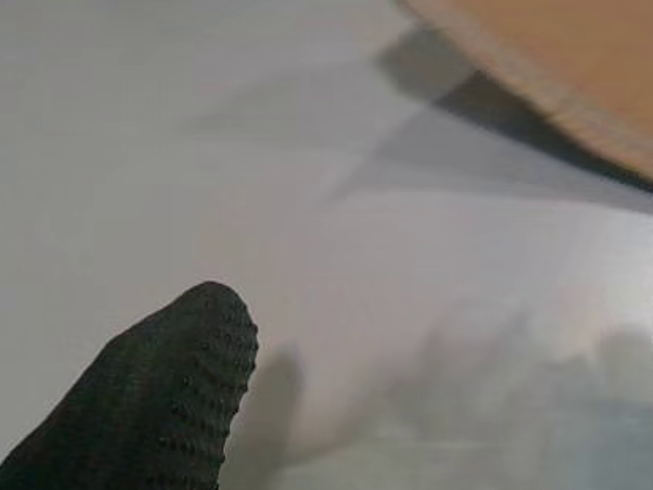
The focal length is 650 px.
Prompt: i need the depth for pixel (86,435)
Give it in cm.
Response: Pixel (86,435) is at a depth of 7 centimeters.

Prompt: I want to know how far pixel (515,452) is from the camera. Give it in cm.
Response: The z-distance from the camera to pixel (515,452) is 12 centimeters.

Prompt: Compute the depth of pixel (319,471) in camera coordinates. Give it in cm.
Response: Measured from the camera, pixel (319,471) is 13 centimeters away.

